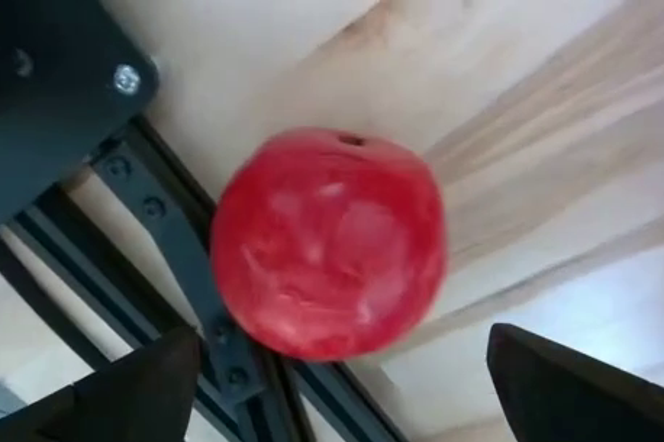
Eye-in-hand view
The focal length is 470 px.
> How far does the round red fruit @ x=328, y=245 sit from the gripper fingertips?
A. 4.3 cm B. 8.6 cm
A
